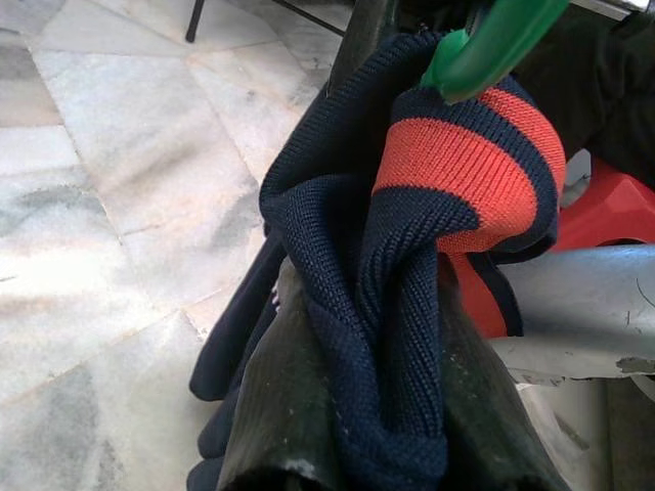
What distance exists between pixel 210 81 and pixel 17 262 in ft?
1.952

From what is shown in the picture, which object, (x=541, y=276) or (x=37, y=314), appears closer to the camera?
(x=541, y=276)

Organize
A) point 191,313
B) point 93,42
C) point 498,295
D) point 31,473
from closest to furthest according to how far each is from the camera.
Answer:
1. point 498,295
2. point 31,473
3. point 191,313
4. point 93,42

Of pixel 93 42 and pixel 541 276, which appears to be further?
pixel 93 42

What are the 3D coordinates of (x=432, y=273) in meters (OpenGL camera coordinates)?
(0.016, -0.004, -0.061)

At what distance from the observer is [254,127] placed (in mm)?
1006

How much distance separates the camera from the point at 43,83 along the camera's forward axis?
0.871 m

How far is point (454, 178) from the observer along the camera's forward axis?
6.1cm

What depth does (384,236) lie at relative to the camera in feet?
0.197

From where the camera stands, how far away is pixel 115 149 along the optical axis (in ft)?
2.808

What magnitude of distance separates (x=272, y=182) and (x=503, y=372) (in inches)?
2.32

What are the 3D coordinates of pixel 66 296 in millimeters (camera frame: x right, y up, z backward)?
(-449, -82, -700)

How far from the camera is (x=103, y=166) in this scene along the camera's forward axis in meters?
0.832

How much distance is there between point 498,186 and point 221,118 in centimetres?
101.1

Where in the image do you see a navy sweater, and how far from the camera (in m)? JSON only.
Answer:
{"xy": [368, 307], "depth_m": 0.059}

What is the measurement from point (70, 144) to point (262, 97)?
457 mm

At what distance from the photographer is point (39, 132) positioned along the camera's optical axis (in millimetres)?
819

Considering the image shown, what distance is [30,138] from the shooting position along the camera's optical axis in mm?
808
